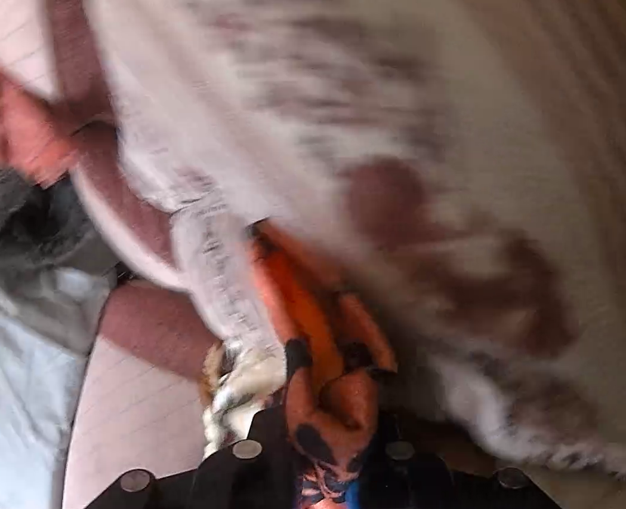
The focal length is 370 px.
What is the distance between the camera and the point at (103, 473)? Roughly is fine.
approx. 17 in
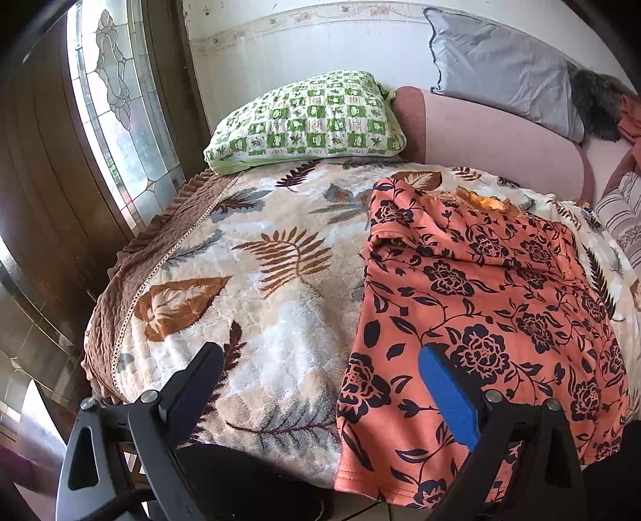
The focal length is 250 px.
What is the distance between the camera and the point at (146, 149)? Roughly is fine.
approx. 27 in
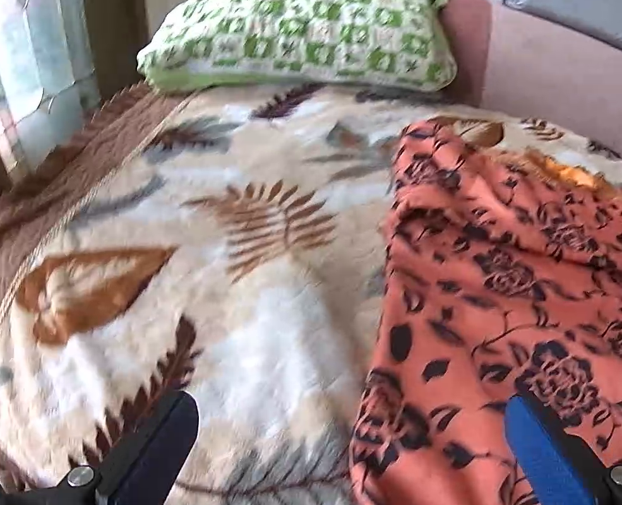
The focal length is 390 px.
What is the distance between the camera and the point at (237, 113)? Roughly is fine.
approx. 21 in
